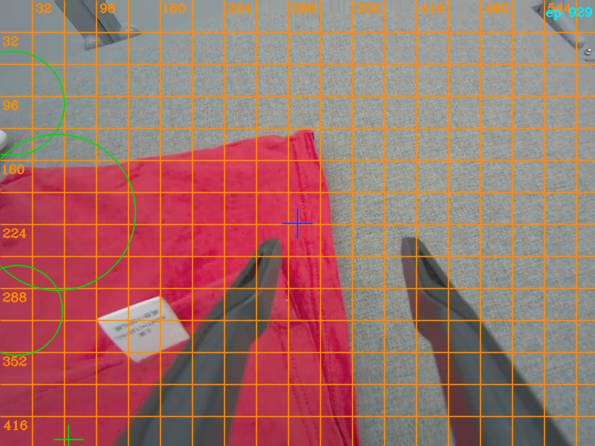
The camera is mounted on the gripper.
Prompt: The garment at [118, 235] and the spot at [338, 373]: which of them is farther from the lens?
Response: garment at [118, 235]

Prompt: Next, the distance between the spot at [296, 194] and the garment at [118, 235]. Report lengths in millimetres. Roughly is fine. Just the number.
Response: 110

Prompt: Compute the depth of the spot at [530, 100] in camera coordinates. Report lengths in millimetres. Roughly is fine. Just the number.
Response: 209

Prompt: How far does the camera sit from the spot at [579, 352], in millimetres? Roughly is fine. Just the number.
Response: 142

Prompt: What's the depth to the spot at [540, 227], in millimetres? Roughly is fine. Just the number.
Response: 168

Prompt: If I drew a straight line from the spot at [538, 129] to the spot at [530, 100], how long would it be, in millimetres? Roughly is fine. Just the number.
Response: 29

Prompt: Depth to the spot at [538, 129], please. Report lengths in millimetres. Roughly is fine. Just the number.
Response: 196

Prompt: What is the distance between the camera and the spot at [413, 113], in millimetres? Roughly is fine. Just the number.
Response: 215

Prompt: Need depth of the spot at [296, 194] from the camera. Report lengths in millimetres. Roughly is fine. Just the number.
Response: 187

